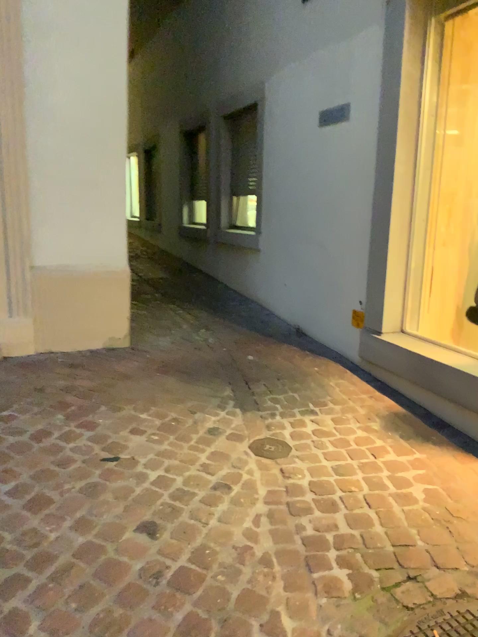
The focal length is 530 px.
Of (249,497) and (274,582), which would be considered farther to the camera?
(249,497)

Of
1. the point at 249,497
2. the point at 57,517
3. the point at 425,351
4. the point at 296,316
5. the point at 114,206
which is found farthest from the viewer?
the point at 296,316

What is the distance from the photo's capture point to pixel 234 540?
1794mm

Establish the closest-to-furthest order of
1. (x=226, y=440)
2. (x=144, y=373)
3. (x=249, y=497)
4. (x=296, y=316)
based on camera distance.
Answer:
1. (x=249, y=497)
2. (x=226, y=440)
3. (x=144, y=373)
4. (x=296, y=316)

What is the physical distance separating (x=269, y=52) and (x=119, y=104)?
1.76 m

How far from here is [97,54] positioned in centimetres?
320

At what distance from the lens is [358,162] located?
11.1 feet

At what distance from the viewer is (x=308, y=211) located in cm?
401

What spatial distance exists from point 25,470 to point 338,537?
1.20 m

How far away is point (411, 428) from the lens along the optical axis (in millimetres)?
2648

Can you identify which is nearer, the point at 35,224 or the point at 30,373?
the point at 30,373

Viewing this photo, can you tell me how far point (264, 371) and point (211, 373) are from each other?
0.34 m

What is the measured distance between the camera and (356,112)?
3.36 meters

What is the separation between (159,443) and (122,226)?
163cm

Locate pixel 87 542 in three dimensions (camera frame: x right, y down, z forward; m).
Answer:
(-0.48, 0.74, 1.69)

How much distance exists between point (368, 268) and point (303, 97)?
1.55 meters

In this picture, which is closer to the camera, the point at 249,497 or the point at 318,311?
the point at 249,497

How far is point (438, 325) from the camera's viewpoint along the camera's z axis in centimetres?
340

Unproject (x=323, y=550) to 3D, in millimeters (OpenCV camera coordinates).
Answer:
(290, 809, 1783)

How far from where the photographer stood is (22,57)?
298 cm

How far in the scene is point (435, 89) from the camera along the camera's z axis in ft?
10.1

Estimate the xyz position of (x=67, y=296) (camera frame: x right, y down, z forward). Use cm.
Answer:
(-108, -10, 333)

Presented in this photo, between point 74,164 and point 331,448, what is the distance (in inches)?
88.5
